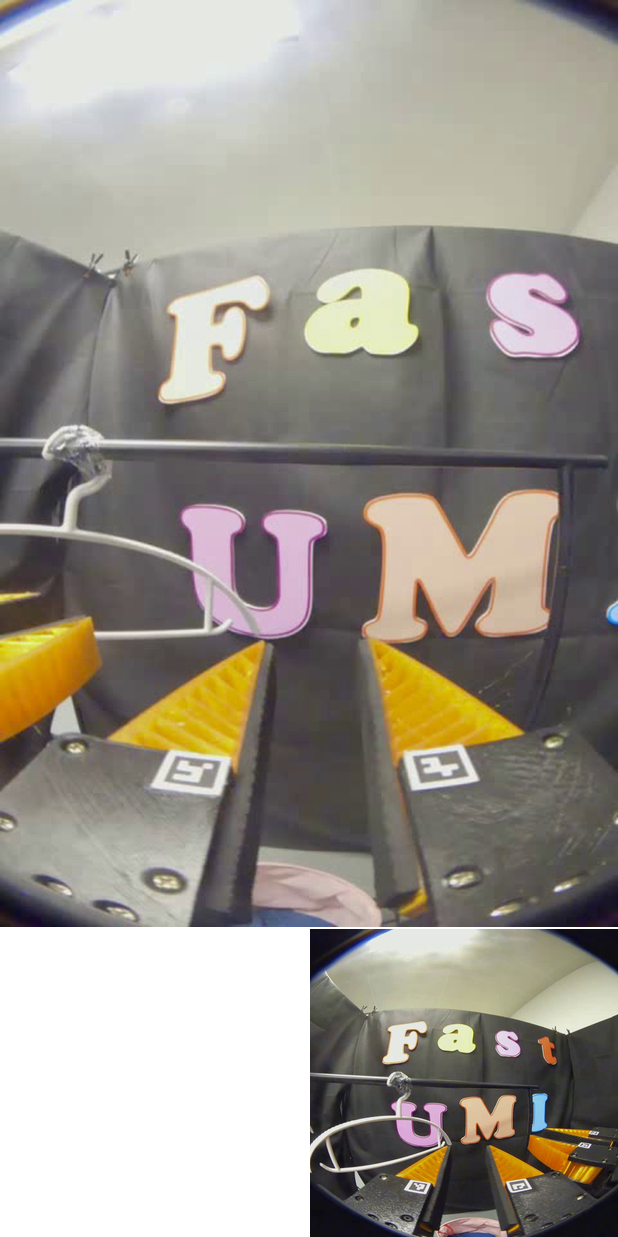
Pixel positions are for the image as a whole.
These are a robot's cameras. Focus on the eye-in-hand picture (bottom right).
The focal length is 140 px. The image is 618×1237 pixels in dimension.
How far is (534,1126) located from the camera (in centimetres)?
61.8

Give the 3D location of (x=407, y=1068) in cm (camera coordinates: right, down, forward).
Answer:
(-31.2, -8.7, 70.3)

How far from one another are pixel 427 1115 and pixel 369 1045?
66.2 cm

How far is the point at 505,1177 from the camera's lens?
0.271ft

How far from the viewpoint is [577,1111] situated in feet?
2.196

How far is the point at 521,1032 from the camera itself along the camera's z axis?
826 mm

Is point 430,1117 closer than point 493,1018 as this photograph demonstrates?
Yes

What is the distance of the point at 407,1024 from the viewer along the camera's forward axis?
0.789 meters

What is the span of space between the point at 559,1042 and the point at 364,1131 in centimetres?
151.4

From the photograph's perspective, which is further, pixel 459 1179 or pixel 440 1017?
pixel 440 1017

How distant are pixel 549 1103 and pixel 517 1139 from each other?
1.038ft

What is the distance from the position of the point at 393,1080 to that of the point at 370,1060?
0.712m

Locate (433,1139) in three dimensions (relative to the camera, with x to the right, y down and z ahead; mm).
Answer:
(-148, 309, 601)

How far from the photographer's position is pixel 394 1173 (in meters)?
0.519

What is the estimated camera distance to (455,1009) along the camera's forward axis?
2.810 feet

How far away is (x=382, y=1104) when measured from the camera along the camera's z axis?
2.072 ft

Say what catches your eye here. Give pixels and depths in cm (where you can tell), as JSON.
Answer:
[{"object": "black horizontal rail", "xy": [460, 1084], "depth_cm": 26.4}, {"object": "black cloth wall", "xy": [596, 1069]}]
